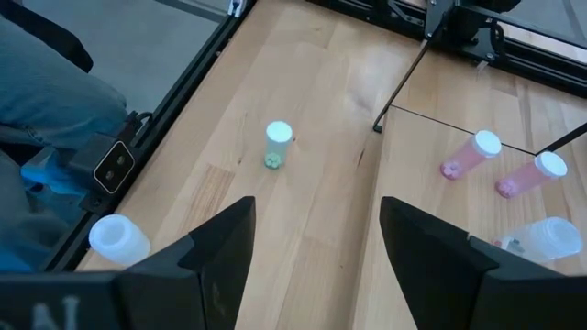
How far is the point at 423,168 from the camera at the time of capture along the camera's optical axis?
13.24 inches

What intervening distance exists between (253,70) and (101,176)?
248mm

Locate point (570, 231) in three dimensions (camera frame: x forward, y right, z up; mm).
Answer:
(249, 235, -57)

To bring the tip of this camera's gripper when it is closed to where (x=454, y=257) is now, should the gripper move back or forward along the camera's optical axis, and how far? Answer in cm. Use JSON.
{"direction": "back", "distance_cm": 4.0}

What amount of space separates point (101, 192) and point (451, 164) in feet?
1.183

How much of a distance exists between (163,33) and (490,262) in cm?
174.5

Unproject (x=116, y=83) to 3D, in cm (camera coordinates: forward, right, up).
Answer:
(131.4, -77.6, 35.6)

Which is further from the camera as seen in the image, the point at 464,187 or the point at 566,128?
the point at 566,128

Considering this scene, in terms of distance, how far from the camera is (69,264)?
27.3cm

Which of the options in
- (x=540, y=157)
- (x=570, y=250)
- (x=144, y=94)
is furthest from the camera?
(x=144, y=94)

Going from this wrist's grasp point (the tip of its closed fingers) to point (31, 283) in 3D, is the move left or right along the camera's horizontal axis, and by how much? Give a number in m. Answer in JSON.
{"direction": "left", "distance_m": 0.041}

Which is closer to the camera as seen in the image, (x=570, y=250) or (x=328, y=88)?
(x=570, y=250)

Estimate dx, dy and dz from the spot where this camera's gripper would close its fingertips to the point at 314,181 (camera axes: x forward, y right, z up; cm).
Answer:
(24.6, 1.6, -0.2)

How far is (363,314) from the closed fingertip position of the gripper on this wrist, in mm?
183

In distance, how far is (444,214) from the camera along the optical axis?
12.20 inches

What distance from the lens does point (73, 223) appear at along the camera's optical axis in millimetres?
288

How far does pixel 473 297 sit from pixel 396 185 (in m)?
0.266

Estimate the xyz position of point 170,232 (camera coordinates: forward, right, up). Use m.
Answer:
(0.300, -0.123, -0.069)

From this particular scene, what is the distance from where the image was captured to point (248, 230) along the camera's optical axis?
0.092 m

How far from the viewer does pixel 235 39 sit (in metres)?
0.459

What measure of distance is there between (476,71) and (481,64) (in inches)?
0.51

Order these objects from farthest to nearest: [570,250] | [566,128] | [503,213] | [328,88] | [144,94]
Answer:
[144,94] → [566,128] → [328,88] → [503,213] → [570,250]

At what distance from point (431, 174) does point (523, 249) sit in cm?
10.8

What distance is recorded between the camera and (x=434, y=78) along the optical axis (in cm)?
48.9

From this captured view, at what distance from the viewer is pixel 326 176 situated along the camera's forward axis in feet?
1.186

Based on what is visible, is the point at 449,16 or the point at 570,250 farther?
the point at 449,16

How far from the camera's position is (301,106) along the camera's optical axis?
410 mm
